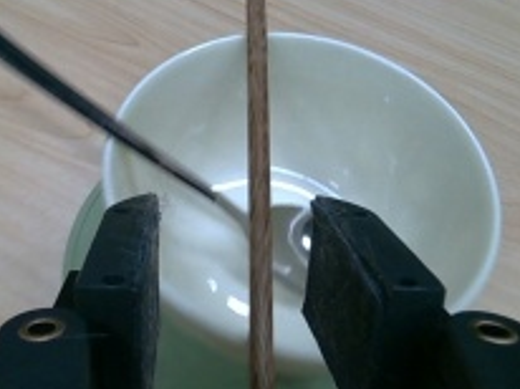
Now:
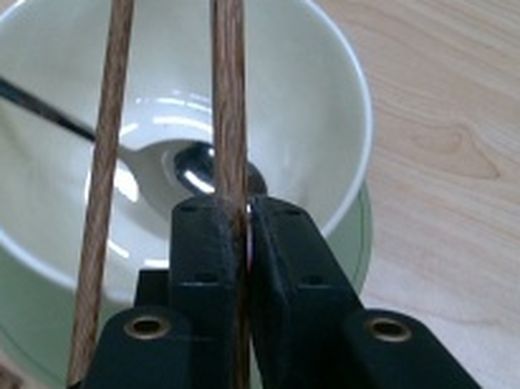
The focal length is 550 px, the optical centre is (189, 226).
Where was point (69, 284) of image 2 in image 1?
[232, 337]
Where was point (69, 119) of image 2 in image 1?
[196, 181]
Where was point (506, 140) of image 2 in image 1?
out of view
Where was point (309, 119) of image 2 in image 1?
[415, 190]
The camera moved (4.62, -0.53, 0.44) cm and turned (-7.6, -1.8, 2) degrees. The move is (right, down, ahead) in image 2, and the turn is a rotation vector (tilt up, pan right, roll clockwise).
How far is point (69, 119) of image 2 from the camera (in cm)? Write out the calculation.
In image 1: (196, 181)
Lens distortion: small
With the camera's turn undone = (196, 181) rotated by (7.6, 1.8, -2) degrees = (211, 106)
Disparity in x = 211 - 69 = 142 px
Pixels from centre = 211 - 189 = 22 px
Depth = (focal length * move right - pixels from centre * move ahead) / disparity = (550 * 4.62 - 22 * 0.44) / 142 = (2541 - 9.68) / 142 = 2531.32 / 142 = 17.8 cm
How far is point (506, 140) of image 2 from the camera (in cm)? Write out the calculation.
In image 1: out of view, so can't triangulate
Depth: about 23.5 cm
